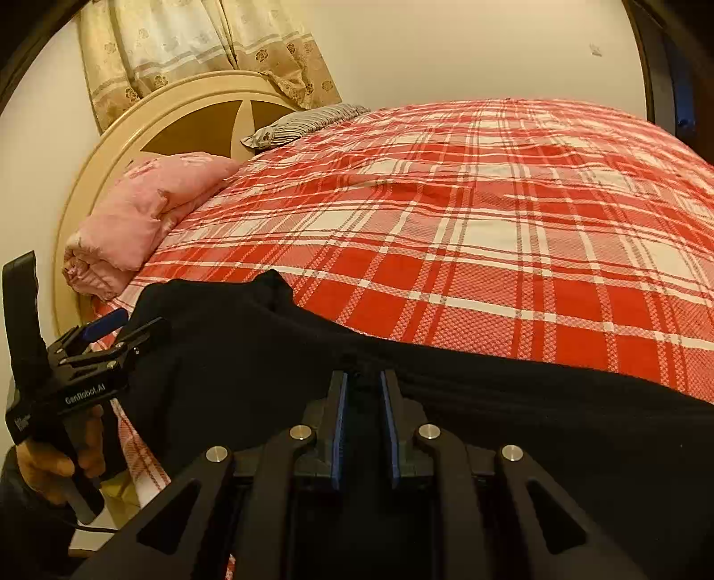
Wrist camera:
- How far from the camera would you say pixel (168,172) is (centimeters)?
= 53.8
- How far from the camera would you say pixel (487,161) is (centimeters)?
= 31.6
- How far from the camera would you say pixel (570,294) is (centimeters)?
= 13.5
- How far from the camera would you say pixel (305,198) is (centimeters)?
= 37.4
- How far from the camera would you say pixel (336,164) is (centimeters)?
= 46.9
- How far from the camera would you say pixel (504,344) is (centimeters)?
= 13.3
